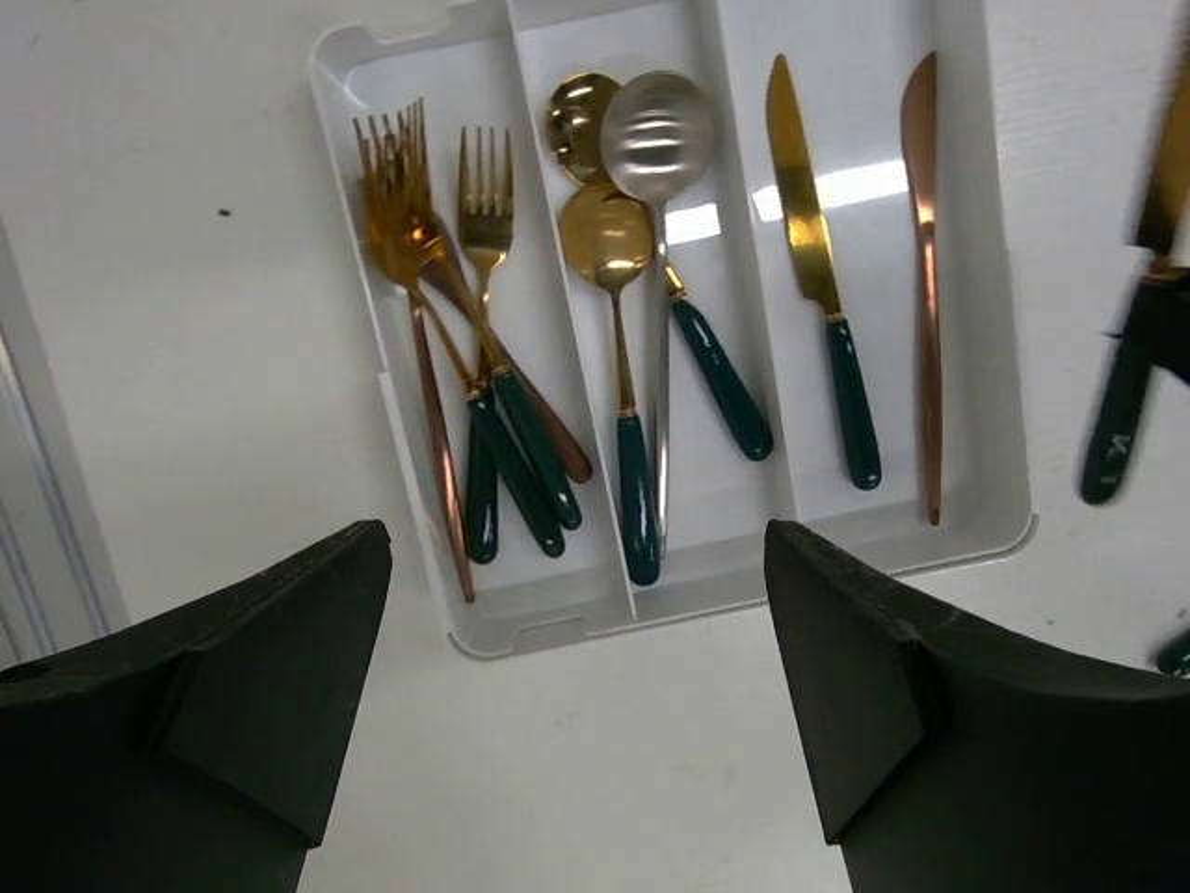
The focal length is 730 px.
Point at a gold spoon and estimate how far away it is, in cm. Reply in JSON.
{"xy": [577, 110], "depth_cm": 30.3}
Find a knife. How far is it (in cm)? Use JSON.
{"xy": [807, 233], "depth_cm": 32.5}
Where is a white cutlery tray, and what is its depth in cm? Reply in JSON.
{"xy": [489, 69], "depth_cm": 30.8}
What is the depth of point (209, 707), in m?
0.083
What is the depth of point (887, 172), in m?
0.324
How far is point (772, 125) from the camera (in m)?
0.318
